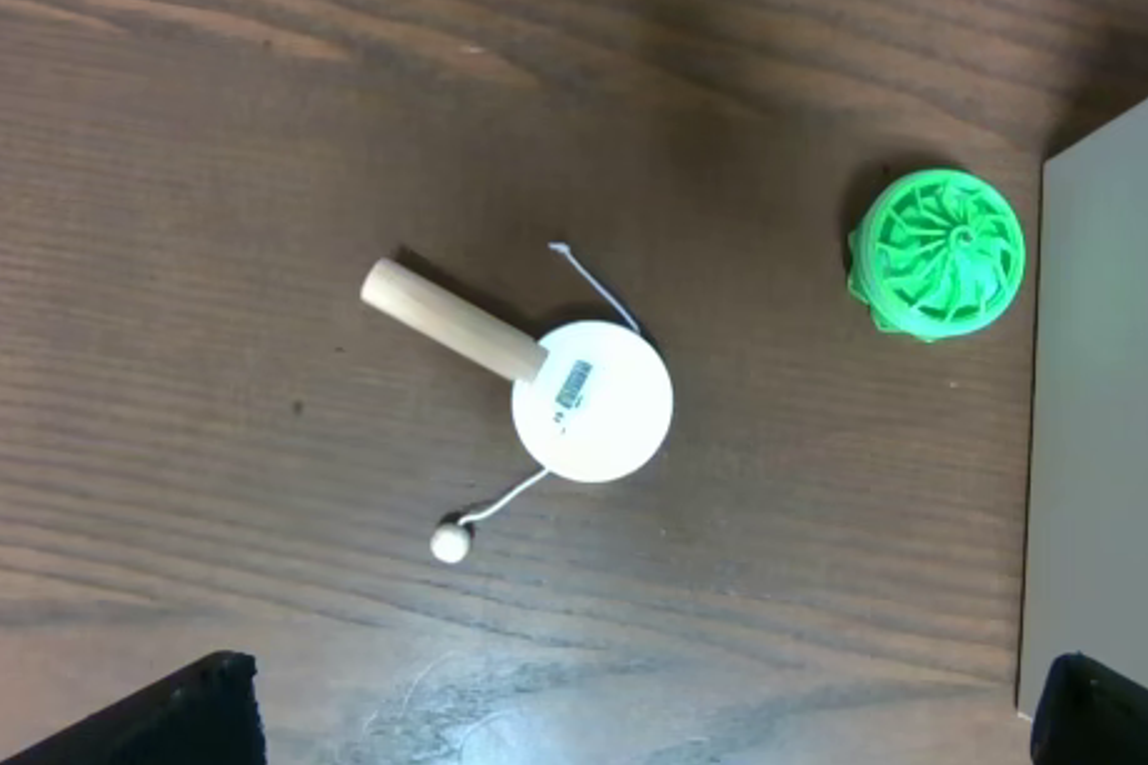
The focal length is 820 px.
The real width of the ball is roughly 2.1 in.
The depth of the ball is 9.6 in.
